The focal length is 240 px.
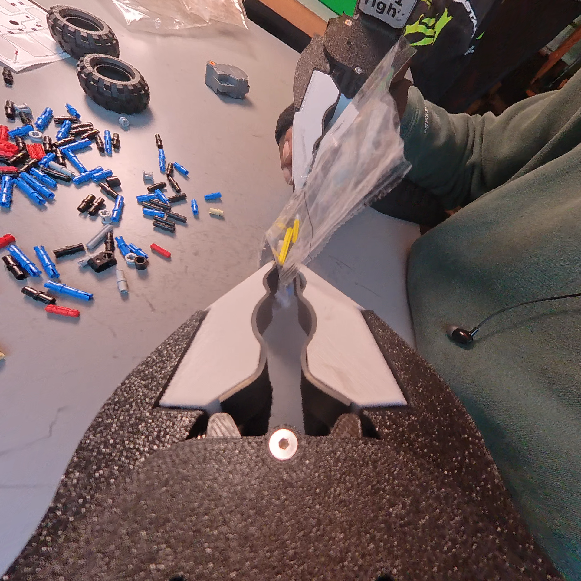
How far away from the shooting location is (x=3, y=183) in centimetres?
16.2

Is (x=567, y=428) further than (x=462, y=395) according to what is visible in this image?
No

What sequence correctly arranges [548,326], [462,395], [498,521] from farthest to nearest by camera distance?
[462,395], [548,326], [498,521]

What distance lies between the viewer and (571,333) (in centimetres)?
16.3

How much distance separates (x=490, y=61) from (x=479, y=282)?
3.237 ft

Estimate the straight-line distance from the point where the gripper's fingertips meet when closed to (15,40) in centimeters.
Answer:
34.1

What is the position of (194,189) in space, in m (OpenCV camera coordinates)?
(-0.092, -0.096, 0.232)

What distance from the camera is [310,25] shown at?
1.580ft

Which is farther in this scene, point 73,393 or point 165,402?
point 73,393

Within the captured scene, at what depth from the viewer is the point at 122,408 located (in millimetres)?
62

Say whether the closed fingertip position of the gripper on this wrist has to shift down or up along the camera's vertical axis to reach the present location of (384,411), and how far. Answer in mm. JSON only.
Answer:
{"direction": "down", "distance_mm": 46}

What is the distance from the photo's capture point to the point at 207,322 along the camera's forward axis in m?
0.091

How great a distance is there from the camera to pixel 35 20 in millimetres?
247

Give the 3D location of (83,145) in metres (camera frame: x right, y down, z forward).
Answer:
(-0.172, -0.120, 0.202)

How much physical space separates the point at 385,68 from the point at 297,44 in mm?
624

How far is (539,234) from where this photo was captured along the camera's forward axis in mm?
197

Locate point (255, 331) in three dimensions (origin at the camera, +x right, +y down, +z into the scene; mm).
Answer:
(-13, 15, 87)

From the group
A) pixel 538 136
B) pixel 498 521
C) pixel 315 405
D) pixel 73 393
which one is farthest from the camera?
pixel 538 136

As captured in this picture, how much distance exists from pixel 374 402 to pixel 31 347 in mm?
178

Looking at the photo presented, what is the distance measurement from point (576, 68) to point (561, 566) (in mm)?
6397

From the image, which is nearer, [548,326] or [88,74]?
[548,326]

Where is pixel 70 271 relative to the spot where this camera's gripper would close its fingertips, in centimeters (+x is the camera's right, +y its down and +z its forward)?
(-14.3, 0.2, 0.6)

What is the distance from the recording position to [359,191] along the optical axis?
0.087 meters

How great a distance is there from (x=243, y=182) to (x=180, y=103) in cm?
12.6

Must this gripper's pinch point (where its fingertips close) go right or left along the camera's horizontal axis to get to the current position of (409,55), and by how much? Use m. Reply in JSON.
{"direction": "right", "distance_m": 0.043}

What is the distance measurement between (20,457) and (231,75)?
16.16 inches

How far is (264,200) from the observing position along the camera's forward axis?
26.4 cm
